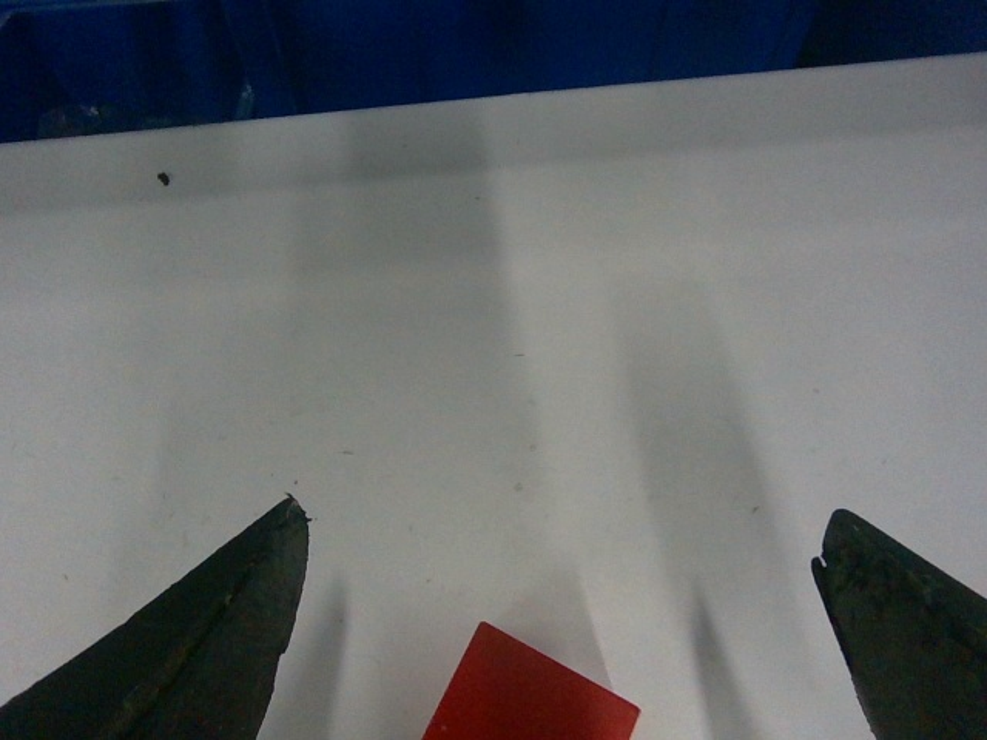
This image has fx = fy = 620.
Prompt: For alignment with the magnetic block located at (532, 699), how should the TCP move sideways and vertically in the tool frame in centimeters? Count right and up as positive.
Response: -0.5, -3.4

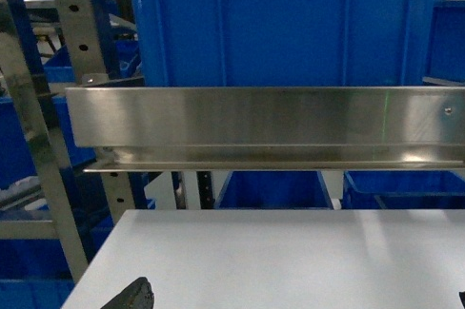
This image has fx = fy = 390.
Prompt: For alignment with the large deep blue crate located at (282, 25), how should the TCP move sideways and vertically in the tool frame in centimeters? Positive means right and up.
Response: -0.6, +2.6

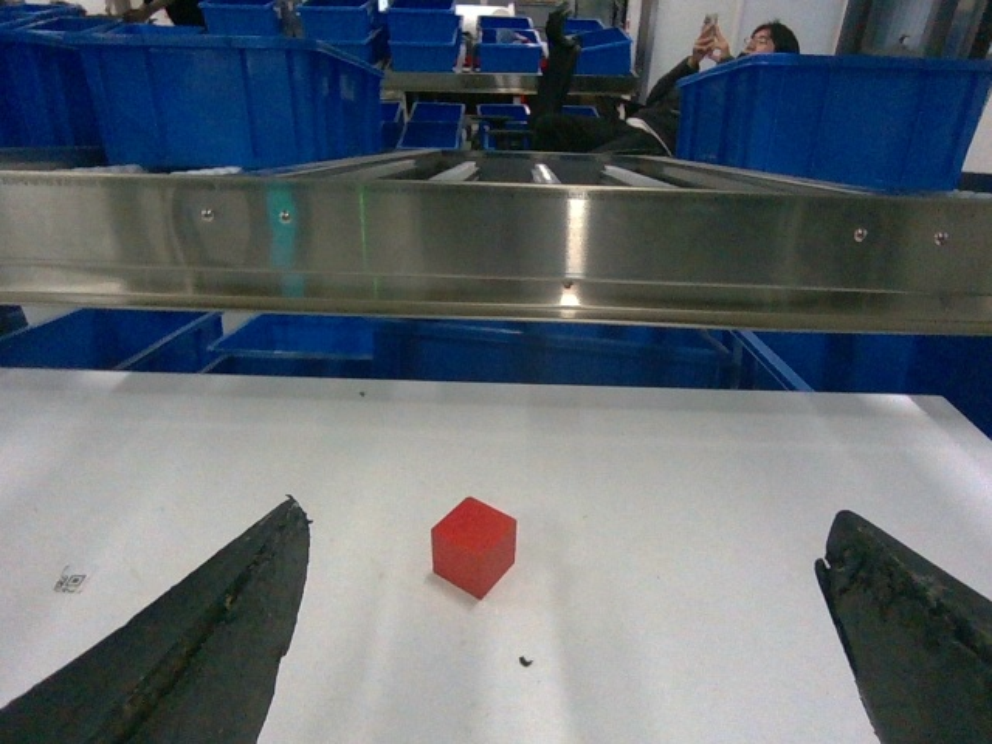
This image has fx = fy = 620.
Prompt: For alignment with the block located at (473, 546), how should the TCP move sideways and vertically in the tool frame in centimeters? Count right and up as positive.
Response: -3.2, -17.2

